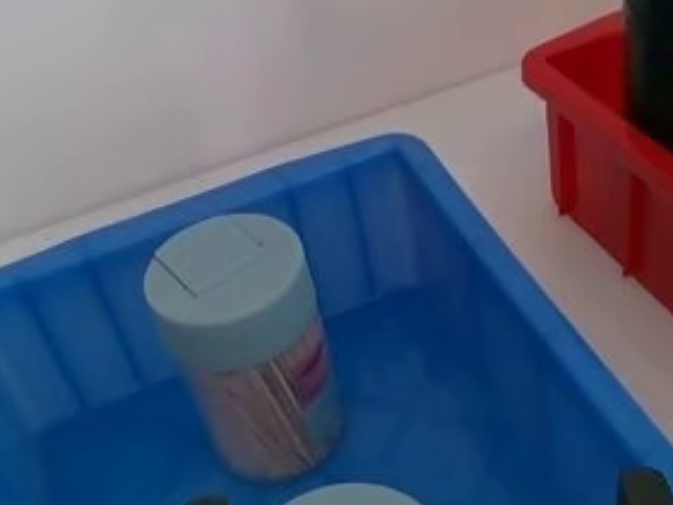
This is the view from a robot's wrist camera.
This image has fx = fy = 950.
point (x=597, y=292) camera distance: 37.2 centimeters
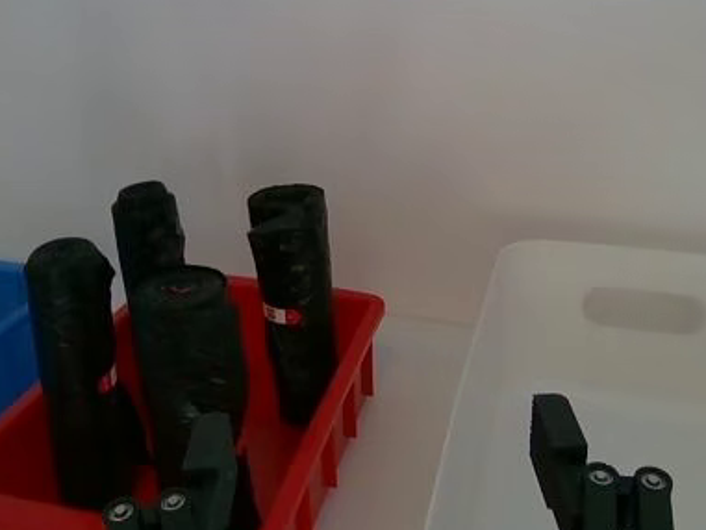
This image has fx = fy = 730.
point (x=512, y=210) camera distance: 56.1 centimeters
